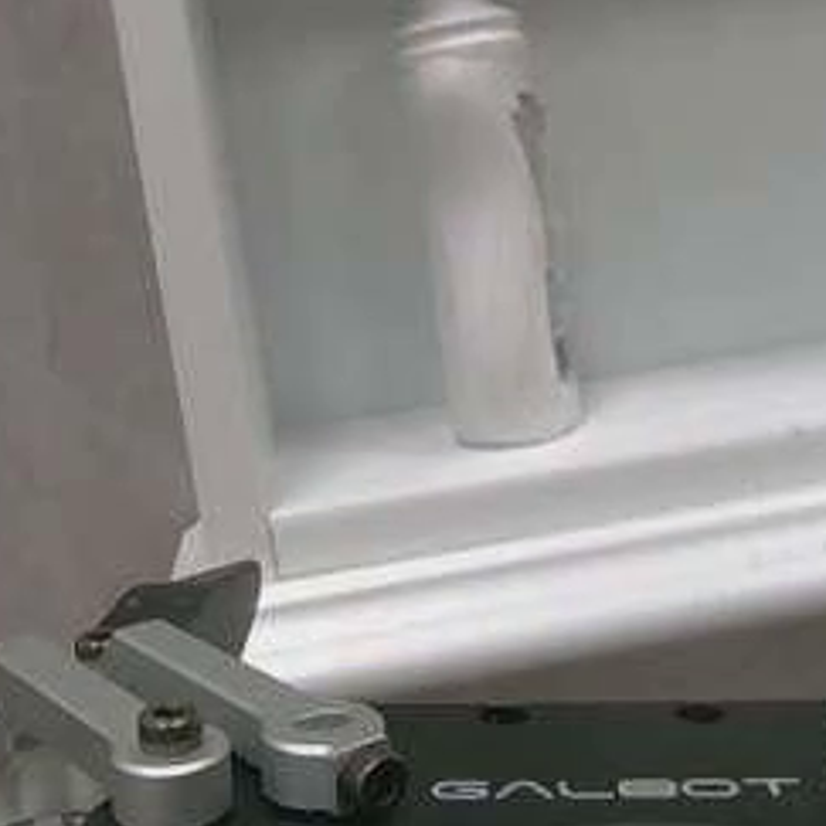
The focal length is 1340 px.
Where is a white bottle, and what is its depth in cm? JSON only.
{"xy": [487, 198], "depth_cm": 39.2}
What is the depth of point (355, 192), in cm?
45.6
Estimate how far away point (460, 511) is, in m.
0.376
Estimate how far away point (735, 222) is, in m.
0.476
